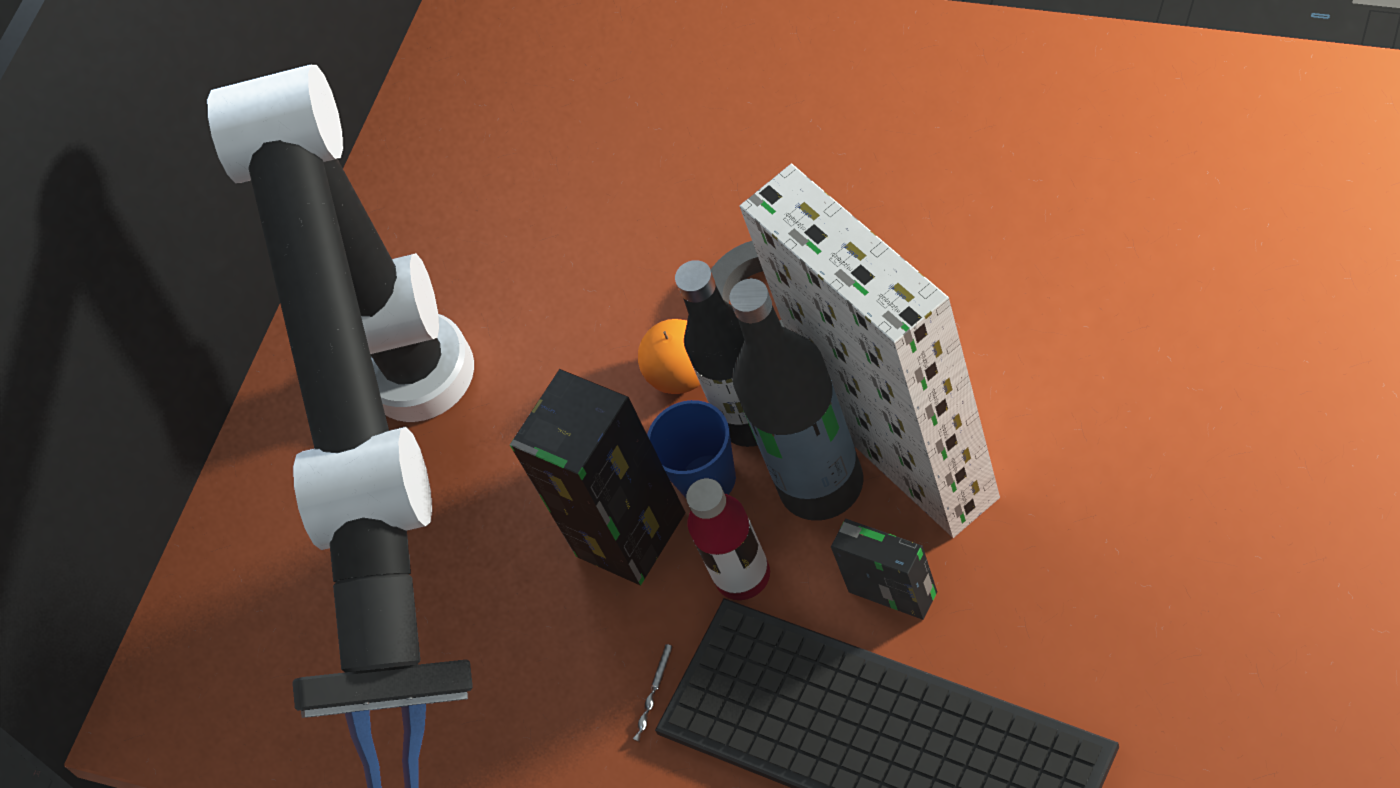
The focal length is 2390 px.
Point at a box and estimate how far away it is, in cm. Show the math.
Position in the image: (884, 568)
Edges: (832, 549), (935, 587)
Size in the image = sqrt((935 - 832)^2 + (587 - 549)^2) = 110 px
True size ≈ 9.5 cm
Depth = focal length * true size / size in the image = 2390 * 9.5 / 110 = 206.4 cm
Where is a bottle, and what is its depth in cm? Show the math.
Position in the image: (793, 411)
Edges: (745, 415), (831, 381)
Size in the image = sqrt((831 - 745)^2 + (415 - 381)^2) = 92 px
True size ≈ 7.5 cm
Depth = focal length * true size / size in the image = 2390 * 7.5 / 92 = 194.8 cm
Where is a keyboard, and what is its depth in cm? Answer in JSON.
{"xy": [861, 717], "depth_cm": 194.6}
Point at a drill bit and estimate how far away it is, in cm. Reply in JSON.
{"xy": [653, 689], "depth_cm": 201.2}
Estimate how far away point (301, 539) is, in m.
2.178
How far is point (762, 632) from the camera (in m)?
2.004
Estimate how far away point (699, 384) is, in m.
2.143
